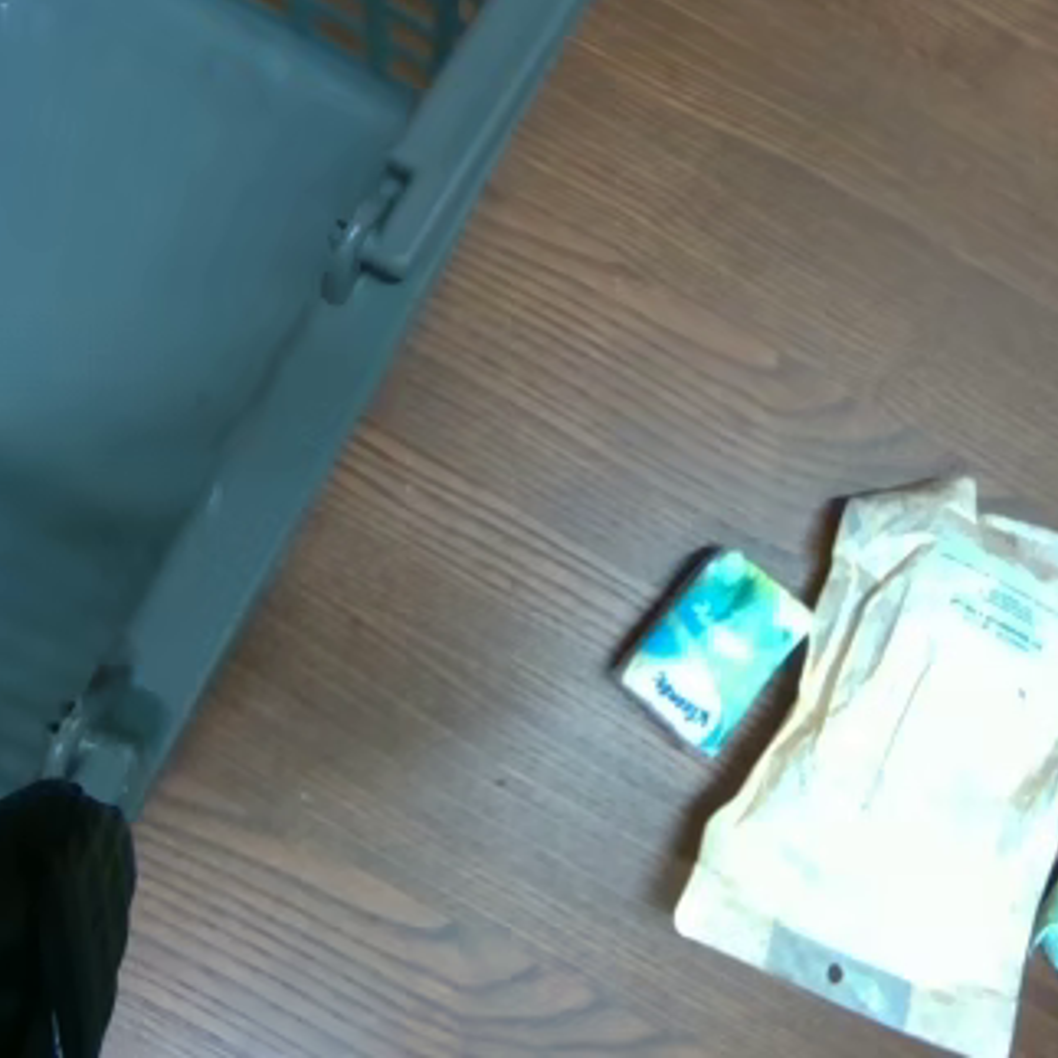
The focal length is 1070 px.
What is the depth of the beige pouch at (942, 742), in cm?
46.3
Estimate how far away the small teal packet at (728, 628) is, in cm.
44.1
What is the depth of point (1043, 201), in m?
0.52
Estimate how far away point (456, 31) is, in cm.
38.0
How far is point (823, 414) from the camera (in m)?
0.49
